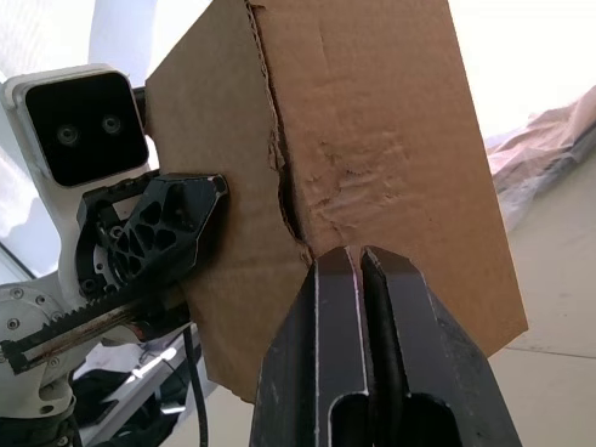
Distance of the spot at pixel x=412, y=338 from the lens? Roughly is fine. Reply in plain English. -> Around 7 centimetres.
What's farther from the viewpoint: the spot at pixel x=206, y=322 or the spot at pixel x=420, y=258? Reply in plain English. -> Looks like the spot at pixel x=206, y=322.
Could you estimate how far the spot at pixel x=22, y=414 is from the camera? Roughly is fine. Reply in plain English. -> I'd say 25 centimetres.
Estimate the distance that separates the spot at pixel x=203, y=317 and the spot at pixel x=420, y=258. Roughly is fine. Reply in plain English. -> Best guess: 9 centimetres.
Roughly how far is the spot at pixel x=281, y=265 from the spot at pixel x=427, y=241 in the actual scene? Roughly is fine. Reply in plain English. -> Estimated: 4 centimetres.
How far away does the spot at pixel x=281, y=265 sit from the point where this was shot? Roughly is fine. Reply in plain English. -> Roughly 11 centimetres.
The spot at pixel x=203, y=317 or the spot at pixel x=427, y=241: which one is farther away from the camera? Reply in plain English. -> The spot at pixel x=203, y=317 is more distant.
